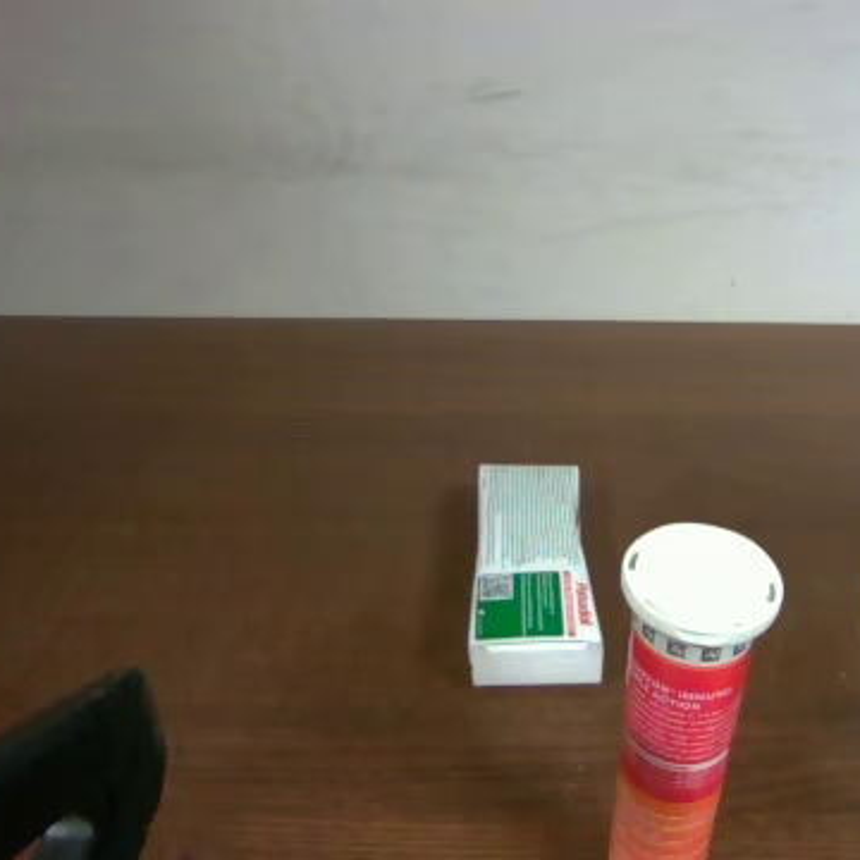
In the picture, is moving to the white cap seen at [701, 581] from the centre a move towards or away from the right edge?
towards
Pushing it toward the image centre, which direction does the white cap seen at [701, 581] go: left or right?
left
